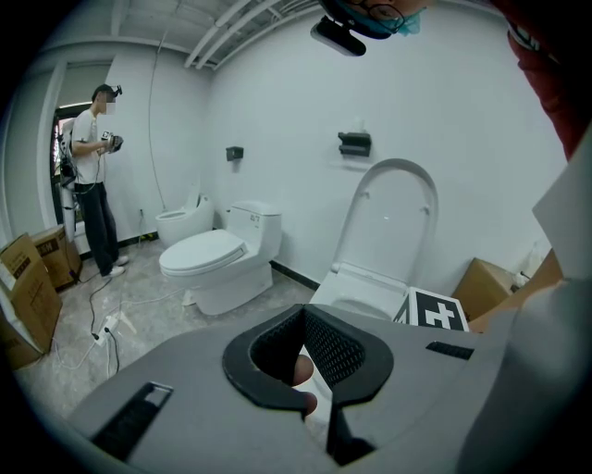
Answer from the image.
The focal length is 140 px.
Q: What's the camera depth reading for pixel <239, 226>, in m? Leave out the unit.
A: 0.90
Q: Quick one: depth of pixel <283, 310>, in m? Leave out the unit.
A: 0.10
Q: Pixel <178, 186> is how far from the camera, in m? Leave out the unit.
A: 1.47
